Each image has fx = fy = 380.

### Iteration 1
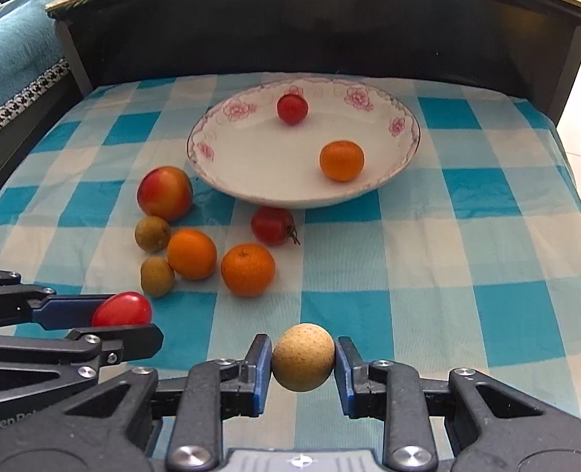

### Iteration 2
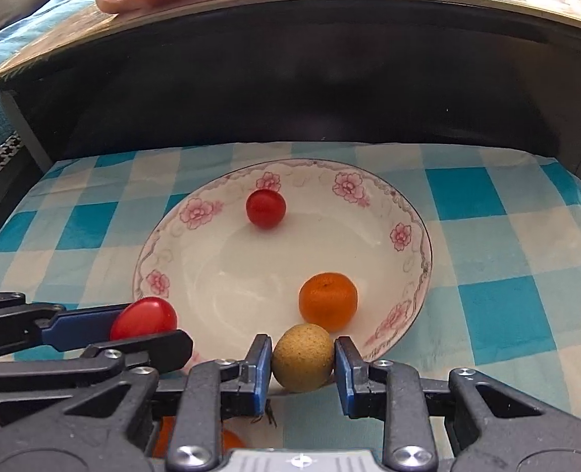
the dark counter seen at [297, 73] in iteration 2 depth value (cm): 28.1
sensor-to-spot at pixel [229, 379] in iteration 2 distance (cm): 9.8
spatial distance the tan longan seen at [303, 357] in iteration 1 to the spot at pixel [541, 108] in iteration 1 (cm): 41.1
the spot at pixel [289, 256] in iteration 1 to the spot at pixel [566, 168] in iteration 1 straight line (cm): 26.0
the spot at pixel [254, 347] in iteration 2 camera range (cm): 12.0
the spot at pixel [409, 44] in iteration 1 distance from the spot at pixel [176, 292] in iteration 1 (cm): 32.6
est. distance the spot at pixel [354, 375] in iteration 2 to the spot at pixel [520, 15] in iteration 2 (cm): 25.1
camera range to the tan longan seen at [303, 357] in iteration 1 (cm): 12.6
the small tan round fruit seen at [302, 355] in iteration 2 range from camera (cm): 12.5
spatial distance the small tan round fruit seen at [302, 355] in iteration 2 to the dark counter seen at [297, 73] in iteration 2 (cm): 23.1
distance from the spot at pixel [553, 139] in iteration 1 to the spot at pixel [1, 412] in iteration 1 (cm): 43.2
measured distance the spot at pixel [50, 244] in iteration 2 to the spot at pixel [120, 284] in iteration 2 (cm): 11.0
